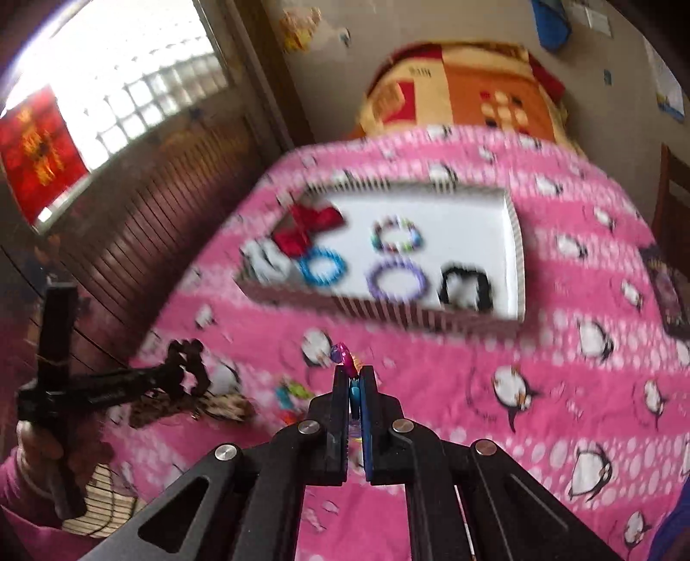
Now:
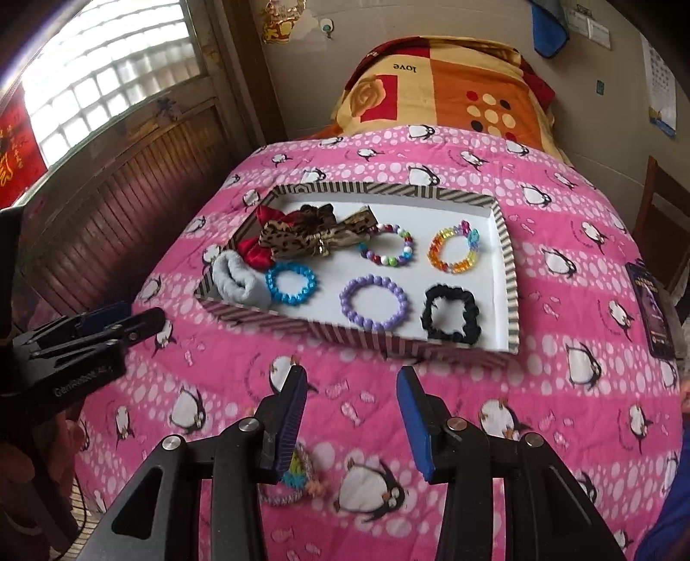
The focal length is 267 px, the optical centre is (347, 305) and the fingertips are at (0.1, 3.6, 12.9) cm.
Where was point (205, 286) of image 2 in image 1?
[245, 272]
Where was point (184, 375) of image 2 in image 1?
[222, 351]
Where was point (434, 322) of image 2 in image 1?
[450, 297]
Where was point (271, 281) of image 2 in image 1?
[304, 266]
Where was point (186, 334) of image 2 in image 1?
[225, 315]
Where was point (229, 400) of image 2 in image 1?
[263, 369]
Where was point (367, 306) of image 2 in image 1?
[390, 284]
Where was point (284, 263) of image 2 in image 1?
[316, 250]
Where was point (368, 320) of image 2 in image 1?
[390, 296]
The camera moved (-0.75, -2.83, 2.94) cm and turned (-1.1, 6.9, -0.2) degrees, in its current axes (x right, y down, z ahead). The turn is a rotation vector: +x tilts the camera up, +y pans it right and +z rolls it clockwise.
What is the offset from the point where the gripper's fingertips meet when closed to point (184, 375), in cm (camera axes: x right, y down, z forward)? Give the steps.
Match in image 1: (222, 351)
Lens distortion: too large to triangulate
Estimated depth ~ 24.6 cm
Right of the camera ~ -17.9 cm
Down from the camera ~ 7.6 cm
Offset = (right, down, depth) - fingertips = (-17.9, 7.6, 24.6) - (0.1, 3.6, 12.9) = (-18.0, 4.0, 11.7) cm
Is that point where the fingertips would close? no
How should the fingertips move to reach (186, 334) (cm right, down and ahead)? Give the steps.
Match in image 1: (225, 315)
Lens distortion: too large to triangulate
Estimated depth ~ 27.9 cm
Right of the camera ~ -19.4 cm
Down from the camera ~ 3.5 cm
Offset = (right, down, depth) - fingertips = (-19.4, 3.5, 27.9) - (0.1, 3.6, 12.9) = (-19.5, -0.1, 15.0) cm
Is that point where the fingertips would close? no
